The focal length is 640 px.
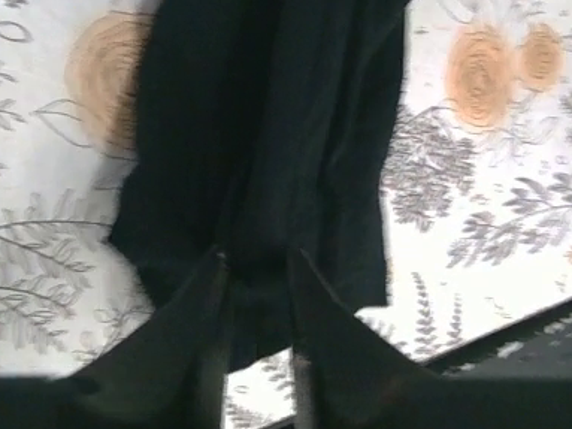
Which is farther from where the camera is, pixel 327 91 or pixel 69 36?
pixel 327 91

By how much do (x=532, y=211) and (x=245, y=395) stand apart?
0.159 metres

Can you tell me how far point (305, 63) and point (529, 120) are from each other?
13.4 cm

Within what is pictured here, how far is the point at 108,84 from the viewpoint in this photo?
171 millimetres

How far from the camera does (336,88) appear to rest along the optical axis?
20.6 centimetres

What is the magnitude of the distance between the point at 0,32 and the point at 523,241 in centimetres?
22.9

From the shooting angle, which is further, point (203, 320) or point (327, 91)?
point (327, 91)

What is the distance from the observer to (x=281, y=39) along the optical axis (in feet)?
0.630

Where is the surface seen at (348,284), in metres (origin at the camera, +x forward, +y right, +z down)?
(0.223, 0.021, 0.024)

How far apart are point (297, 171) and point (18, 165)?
0.265 feet

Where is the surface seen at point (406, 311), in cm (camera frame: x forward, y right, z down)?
(25.0, 4.6, 3.7)

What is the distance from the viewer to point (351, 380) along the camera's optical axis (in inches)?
3.13

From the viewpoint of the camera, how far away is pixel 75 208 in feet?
0.558

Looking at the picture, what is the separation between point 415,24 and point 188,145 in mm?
105

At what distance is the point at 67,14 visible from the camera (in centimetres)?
16.3

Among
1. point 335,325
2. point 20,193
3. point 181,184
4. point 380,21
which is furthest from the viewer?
point 380,21

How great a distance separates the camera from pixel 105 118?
0.563ft

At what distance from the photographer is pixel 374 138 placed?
221 mm

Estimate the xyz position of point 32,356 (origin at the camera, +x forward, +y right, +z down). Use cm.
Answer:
(16.8, -6.7, 3.7)

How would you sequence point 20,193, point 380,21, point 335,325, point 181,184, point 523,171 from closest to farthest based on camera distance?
point 335,325
point 20,193
point 181,184
point 380,21
point 523,171

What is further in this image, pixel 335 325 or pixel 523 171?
pixel 523 171

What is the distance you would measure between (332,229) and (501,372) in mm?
125

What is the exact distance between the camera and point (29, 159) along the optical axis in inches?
6.36
